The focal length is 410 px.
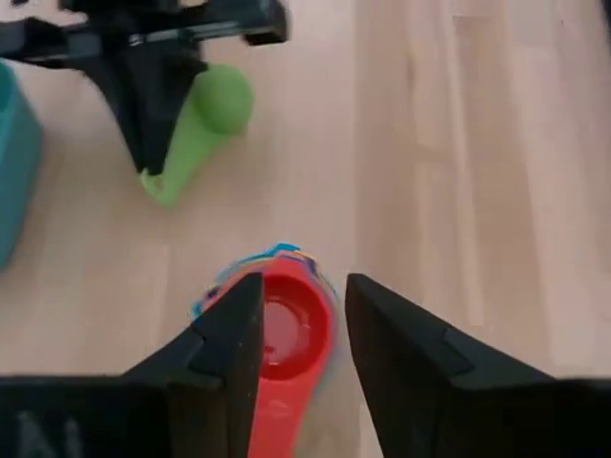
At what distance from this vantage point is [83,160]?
1.018ft

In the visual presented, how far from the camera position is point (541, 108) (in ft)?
1.236

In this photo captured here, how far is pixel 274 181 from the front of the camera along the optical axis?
325 millimetres

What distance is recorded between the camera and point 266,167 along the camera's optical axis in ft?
1.078

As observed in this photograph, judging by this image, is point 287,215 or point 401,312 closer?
point 401,312

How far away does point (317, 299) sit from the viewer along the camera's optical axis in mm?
229

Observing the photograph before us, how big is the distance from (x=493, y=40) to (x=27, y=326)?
17.81 inches

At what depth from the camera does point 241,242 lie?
0.305 meters

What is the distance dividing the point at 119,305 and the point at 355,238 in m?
0.178

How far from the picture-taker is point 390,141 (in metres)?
0.349

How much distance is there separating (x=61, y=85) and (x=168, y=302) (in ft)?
0.684

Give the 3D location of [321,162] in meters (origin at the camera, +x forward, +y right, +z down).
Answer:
(0.336, 0.012, -0.054)

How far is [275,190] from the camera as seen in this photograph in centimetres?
32.3

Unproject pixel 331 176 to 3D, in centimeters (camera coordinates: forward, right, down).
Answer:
(33.3, 2.0, -4.2)

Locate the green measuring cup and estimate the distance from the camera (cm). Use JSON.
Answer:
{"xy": [195, 136], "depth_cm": 31.5}

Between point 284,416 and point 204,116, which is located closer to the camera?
point 284,416

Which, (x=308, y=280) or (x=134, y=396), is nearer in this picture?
(x=134, y=396)

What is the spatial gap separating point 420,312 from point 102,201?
28.2 cm
